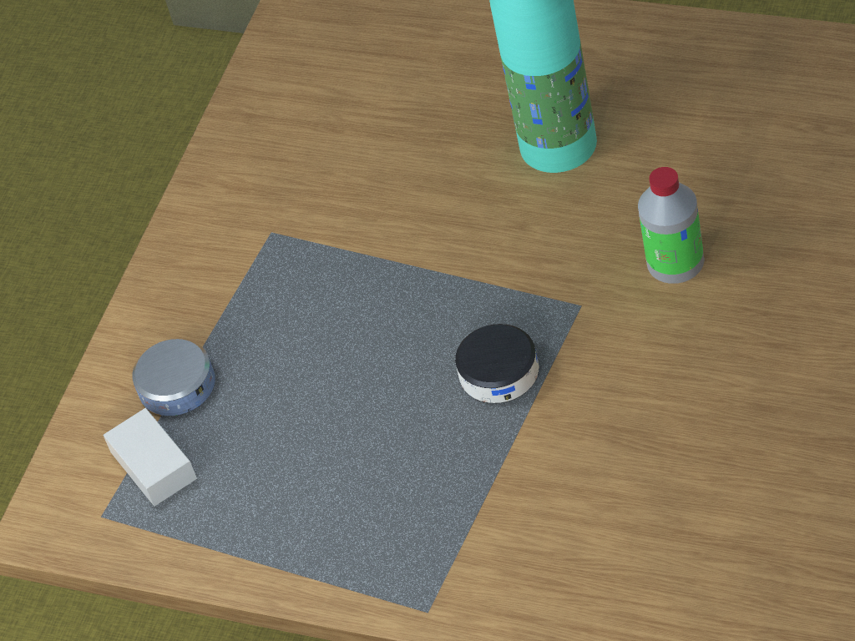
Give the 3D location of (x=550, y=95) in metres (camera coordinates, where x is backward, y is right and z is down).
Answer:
(-2.776, 0.134, -0.244)

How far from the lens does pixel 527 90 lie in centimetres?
277.6

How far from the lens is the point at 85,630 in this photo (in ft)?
12.107

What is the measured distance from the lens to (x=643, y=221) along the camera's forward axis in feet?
8.816

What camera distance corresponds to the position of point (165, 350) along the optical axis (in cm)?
275.4

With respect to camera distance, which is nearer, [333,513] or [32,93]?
[333,513]

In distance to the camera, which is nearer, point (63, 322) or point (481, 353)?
point (481, 353)

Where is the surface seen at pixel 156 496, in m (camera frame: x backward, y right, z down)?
(-2.659, -0.282, 0.183)

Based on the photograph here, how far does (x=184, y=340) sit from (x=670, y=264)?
52.8cm

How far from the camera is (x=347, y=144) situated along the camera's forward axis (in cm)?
295.3

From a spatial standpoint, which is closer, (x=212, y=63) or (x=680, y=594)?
(x=680, y=594)

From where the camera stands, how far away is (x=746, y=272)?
2.734 m

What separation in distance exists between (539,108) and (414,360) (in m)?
0.312

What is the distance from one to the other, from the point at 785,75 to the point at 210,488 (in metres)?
0.814

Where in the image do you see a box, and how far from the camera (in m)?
[149,456], 2.668 m

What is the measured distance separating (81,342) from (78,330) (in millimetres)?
27

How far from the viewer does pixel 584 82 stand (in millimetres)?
2806

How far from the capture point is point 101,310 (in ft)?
13.375
